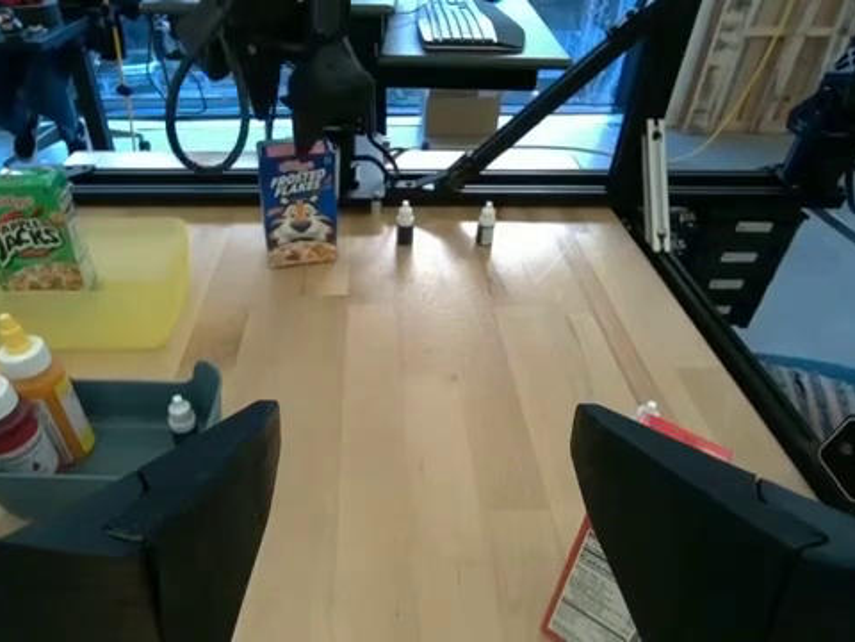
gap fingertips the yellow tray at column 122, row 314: 44.6 centimeters.
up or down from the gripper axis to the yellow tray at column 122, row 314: Down.
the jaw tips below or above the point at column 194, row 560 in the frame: Above.
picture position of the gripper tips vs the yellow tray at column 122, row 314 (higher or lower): Lower.
